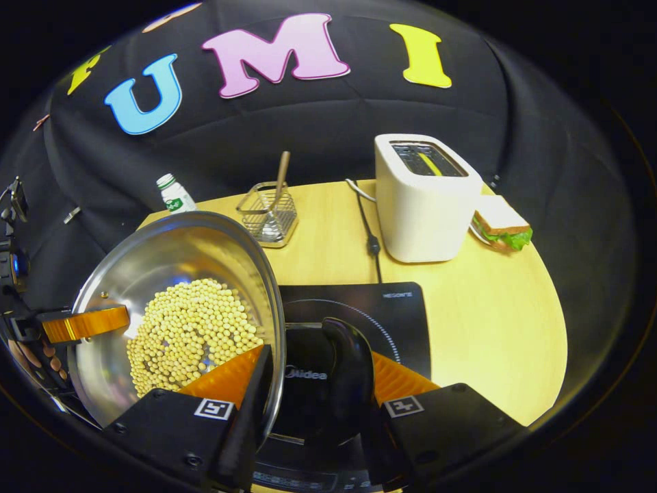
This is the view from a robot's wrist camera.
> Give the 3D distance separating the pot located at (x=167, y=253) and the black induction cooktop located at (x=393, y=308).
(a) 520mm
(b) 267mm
b
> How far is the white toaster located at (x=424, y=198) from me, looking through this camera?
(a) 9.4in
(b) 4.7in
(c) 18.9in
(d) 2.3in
a
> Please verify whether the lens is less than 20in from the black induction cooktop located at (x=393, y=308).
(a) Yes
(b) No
a
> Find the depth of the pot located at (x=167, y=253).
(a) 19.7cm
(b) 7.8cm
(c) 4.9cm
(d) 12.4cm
a
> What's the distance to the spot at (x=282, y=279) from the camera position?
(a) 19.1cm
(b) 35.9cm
b
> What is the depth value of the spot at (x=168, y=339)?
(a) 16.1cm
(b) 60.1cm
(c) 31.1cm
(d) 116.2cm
a
